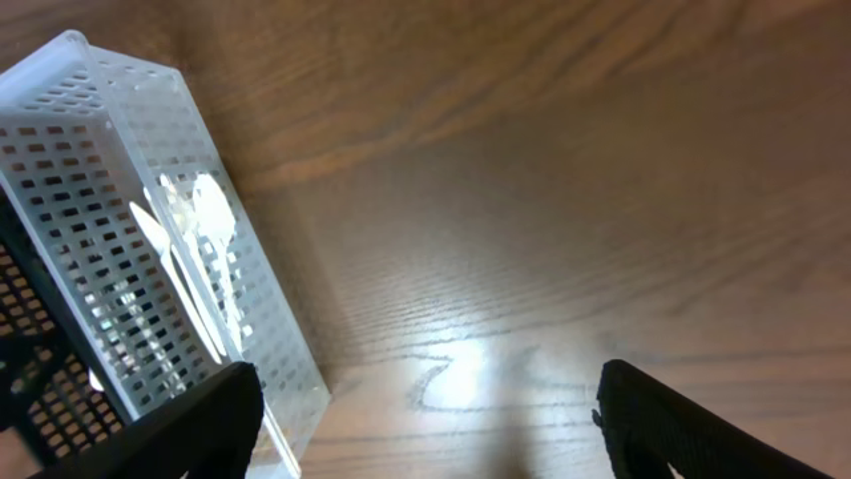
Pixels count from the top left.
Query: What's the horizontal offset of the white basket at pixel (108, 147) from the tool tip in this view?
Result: 278 mm left
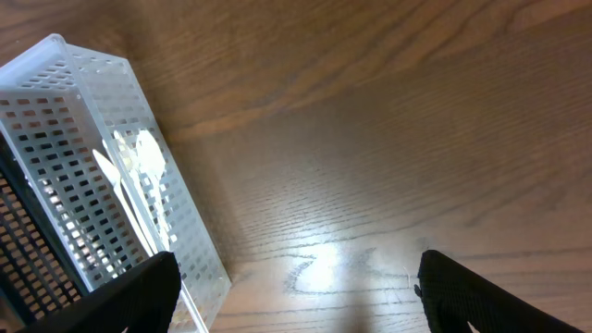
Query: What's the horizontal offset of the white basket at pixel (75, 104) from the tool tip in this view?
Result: 281 mm left
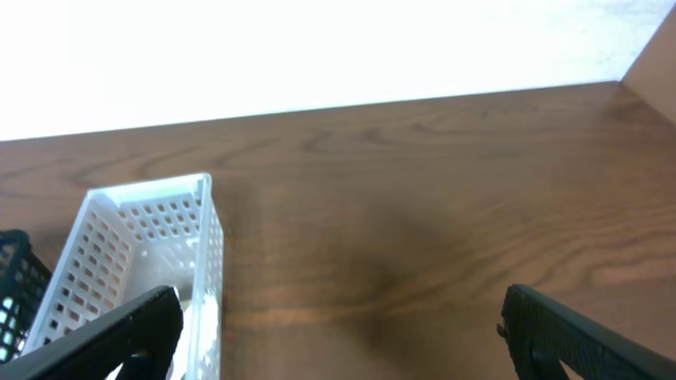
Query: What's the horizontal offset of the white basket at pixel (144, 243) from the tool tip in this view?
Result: 220 mm left
